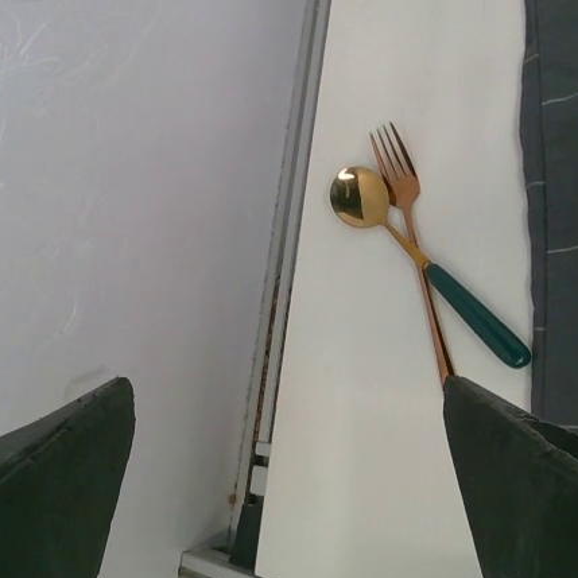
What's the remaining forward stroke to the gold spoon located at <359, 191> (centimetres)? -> About 22.3 centimetres, forward only.
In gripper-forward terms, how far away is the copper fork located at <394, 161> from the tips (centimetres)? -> It's 25.0 centimetres.
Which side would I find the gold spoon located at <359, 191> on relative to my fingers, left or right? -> I'd say right.
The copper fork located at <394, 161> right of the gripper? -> yes
